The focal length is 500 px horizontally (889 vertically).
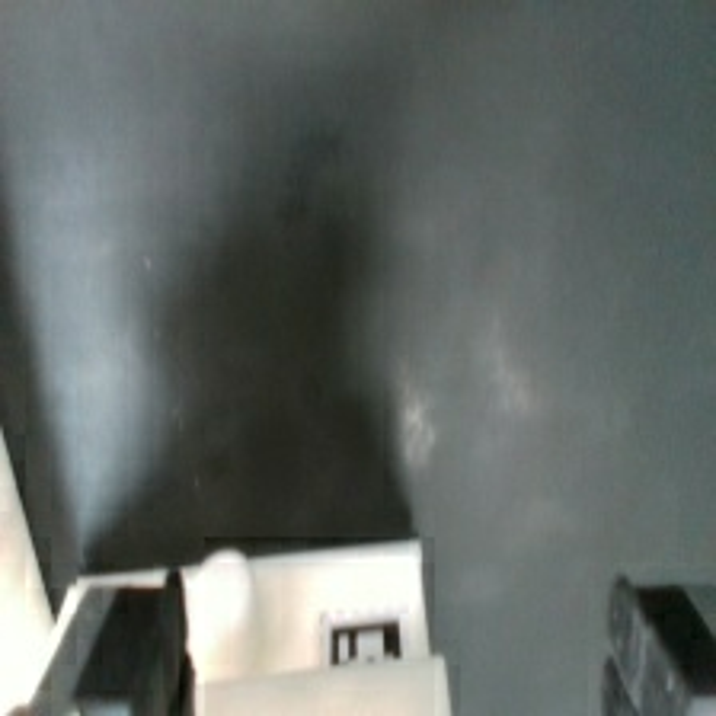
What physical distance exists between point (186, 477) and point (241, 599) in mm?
33

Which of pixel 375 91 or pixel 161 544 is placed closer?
pixel 375 91

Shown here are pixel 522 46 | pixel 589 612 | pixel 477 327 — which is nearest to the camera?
pixel 522 46

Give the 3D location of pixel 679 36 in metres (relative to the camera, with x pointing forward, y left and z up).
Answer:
(0.124, -0.077, 0.043)

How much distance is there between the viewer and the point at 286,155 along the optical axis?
0.13 metres

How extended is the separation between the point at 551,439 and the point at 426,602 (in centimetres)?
5.3

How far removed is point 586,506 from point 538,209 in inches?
2.51

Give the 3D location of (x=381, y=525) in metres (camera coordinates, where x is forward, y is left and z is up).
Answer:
(0.164, -0.006, -0.032)

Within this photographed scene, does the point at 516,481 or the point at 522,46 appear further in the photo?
the point at 516,481

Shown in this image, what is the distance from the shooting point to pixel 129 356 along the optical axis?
0.14m

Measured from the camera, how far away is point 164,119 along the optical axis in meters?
0.12

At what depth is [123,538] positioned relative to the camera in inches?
6.36

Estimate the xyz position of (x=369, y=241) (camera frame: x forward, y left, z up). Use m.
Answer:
(0.136, -0.002, 0.017)

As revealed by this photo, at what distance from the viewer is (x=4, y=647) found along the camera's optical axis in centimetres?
14.9

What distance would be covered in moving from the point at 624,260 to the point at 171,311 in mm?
126

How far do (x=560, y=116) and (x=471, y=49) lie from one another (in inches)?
1.01

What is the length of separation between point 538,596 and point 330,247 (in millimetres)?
102

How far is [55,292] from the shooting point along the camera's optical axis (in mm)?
137

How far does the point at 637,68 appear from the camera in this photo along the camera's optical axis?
12.5 centimetres

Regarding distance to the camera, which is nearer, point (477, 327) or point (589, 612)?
point (477, 327)

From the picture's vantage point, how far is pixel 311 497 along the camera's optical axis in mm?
160

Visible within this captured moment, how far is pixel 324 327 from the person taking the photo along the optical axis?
0.14 meters

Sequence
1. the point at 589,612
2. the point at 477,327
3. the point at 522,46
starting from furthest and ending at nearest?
the point at 589,612, the point at 477,327, the point at 522,46
